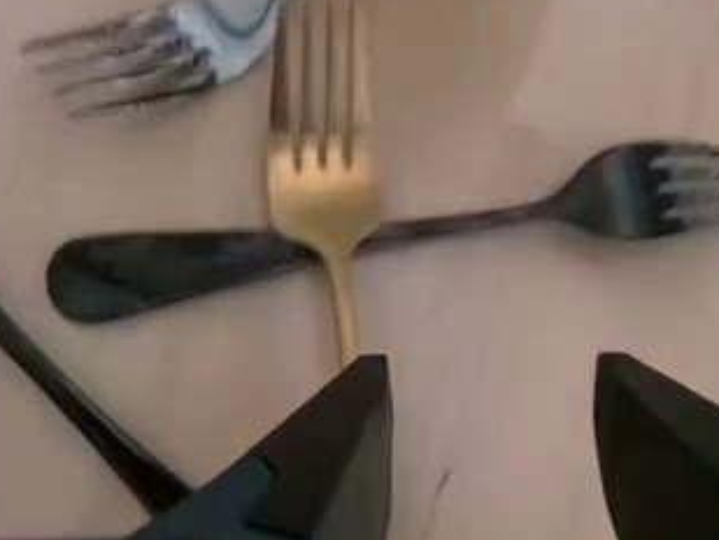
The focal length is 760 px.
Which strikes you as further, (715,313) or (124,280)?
(715,313)

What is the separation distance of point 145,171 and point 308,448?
10.6 cm

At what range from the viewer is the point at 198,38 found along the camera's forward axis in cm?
17.5

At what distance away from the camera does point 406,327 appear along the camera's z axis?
0.565 feet

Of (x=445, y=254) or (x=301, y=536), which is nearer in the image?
(x=301, y=536)

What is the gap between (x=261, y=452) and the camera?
75 millimetres

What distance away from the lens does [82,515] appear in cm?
14.9

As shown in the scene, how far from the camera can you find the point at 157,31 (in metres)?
0.173

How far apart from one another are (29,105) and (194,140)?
34 mm

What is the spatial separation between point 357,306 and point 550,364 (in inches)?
1.93

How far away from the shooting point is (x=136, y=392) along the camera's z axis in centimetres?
15.6

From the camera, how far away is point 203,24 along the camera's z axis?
0.176m

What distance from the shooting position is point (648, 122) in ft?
0.657

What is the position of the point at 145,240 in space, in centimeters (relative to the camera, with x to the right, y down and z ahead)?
(-4.4, -0.6, 16.0)

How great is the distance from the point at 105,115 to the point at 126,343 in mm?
50

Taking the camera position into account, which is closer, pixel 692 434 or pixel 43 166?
pixel 692 434

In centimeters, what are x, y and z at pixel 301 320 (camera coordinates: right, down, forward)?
(-1.2, 1.1, 16.7)

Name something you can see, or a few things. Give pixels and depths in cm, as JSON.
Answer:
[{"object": "gold fork", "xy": [319, 164], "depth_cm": 17.4}, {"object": "black fork", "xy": [396, 231], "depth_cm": 17.5}, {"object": "orange-handled fork", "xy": [254, 3], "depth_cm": 18.0}]
